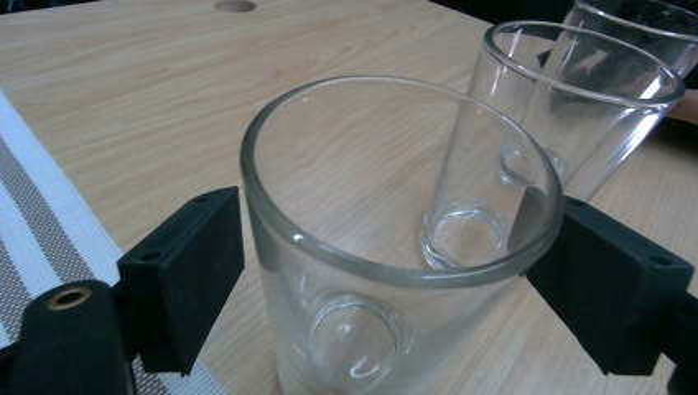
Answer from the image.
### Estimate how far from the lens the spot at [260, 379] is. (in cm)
Approximately 14.1 centimetres.

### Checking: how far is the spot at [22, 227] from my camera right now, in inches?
Approximately 7.0 inches.

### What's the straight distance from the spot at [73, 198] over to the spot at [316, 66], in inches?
Approximately 8.6 inches.

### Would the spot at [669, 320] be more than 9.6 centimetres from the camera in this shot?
No.

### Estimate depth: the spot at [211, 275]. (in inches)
Approximately 3.2 inches.

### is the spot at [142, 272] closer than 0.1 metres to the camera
Yes.

